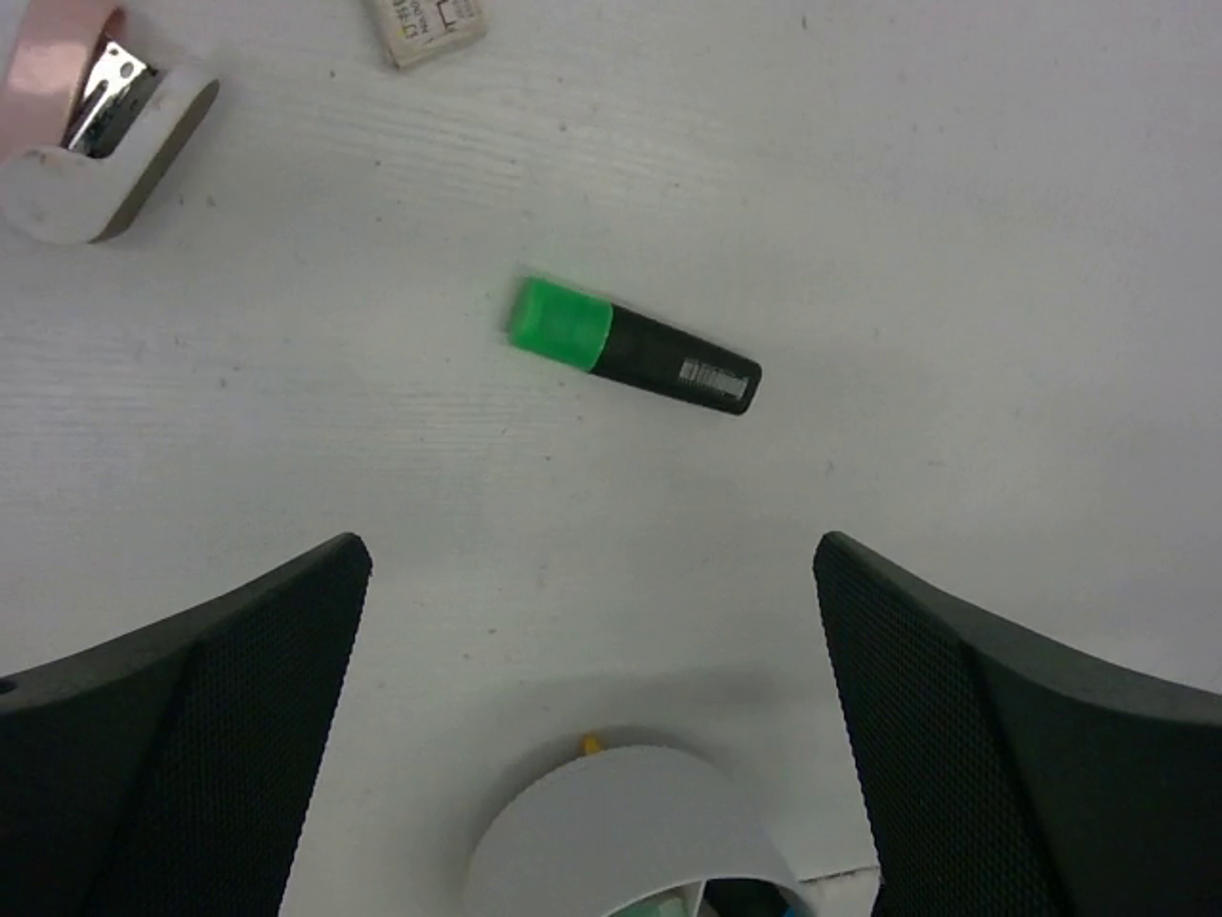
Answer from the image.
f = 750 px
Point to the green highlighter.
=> <636, 350>
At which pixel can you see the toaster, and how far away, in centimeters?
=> not found
